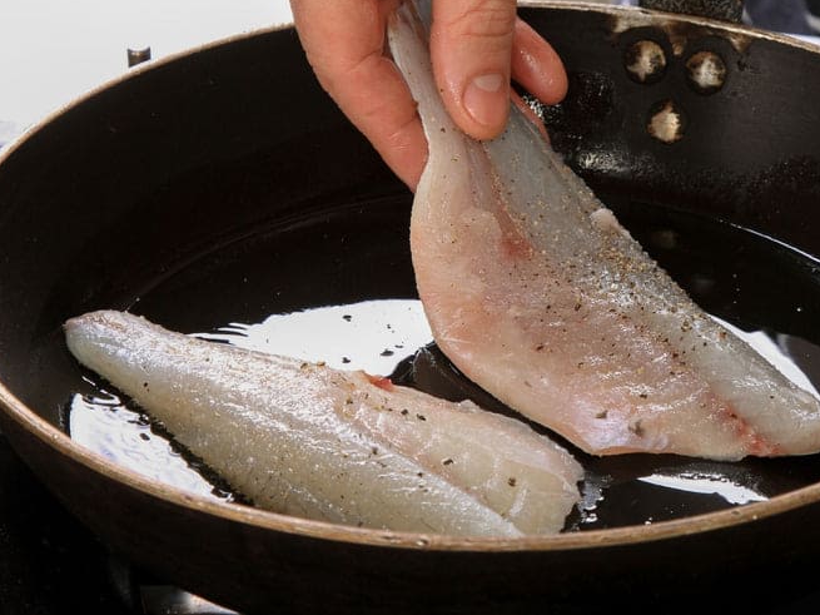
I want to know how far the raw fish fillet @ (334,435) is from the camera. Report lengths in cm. 57.5 cm
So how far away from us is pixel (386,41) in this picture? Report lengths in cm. 68.9 cm
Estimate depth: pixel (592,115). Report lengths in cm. 74.9 cm
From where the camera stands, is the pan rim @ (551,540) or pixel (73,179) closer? The pan rim @ (551,540)
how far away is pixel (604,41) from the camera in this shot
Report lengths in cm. 73.3 cm
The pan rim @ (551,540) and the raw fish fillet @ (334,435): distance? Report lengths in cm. 13.9 cm
